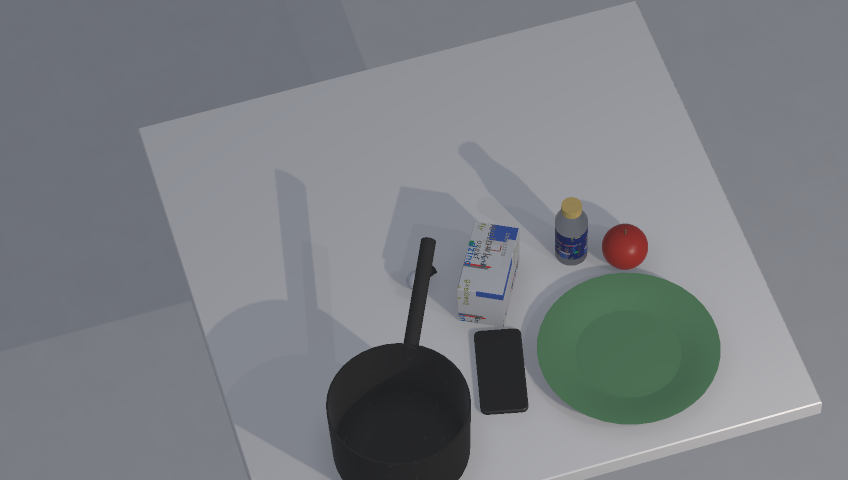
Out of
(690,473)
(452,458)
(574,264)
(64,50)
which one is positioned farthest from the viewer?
(64,50)

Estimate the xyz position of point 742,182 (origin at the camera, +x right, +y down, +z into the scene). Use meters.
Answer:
(0.585, -0.106, 5.560)

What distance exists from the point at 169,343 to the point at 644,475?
0.882 metres

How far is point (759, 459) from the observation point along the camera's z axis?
17.079ft

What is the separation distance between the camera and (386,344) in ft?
13.852

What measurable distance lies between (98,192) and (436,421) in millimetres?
1496

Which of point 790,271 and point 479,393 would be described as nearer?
point 479,393

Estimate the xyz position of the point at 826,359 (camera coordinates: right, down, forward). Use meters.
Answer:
(0.708, 0.210, 5.323)

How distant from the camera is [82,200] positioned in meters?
5.584

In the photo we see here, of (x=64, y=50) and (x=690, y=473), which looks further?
(x=64, y=50)

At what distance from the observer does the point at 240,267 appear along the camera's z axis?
4.451 m

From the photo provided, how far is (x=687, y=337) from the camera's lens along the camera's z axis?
14.246ft

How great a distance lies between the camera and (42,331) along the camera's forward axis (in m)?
5.412

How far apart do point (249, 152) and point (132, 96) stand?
119.3 cm

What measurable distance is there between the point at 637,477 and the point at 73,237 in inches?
44.93

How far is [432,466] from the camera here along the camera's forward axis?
413.1 cm

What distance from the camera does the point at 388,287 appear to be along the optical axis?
4421mm

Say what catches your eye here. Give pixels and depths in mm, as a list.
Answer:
- bottle [571,232]: 4368 mm
- box [488,274]: 4331 mm
